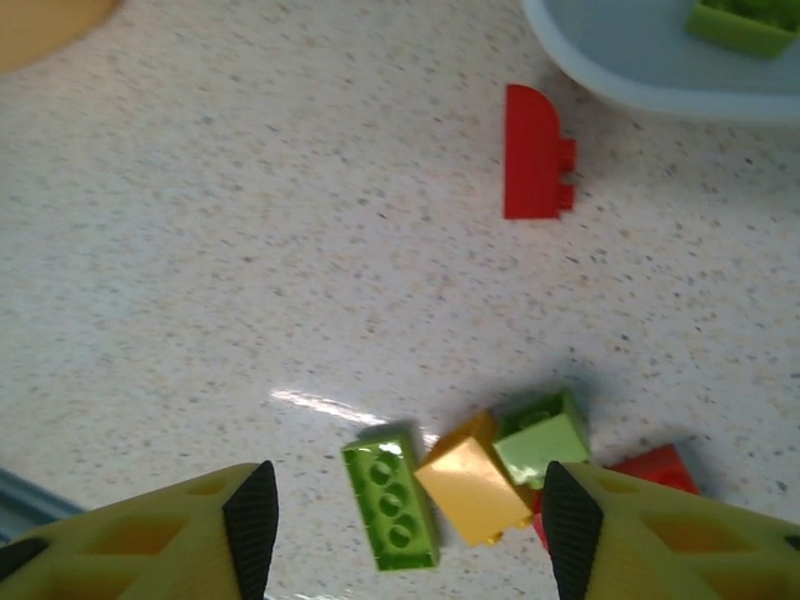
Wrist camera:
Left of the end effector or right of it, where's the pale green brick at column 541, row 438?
right
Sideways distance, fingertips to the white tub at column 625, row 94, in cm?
right 5.8 centimetres
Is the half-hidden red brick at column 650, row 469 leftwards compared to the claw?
nope
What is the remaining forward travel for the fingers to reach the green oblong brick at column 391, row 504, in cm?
about 10.0 centimetres
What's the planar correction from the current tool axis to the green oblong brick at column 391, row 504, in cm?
left 0.7 centimetres, then down 11.7 centimetres
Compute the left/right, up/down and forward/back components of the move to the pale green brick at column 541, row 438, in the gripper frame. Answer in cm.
right 5.1 centimetres, then down 5.4 centimetres, then forward 7.5 centimetres
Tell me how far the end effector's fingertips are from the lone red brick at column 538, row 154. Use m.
about 0.126 metres
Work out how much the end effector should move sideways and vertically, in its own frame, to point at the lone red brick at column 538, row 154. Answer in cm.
right 4.6 centimetres, then up 4.4 centimetres
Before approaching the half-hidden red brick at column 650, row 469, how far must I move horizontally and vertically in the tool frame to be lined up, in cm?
right 9.5 centimetres, then down 6.9 centimetres
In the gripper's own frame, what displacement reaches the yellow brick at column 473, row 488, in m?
right 0.027 metres, then down 0.080 metres, then forward 0.075 metres
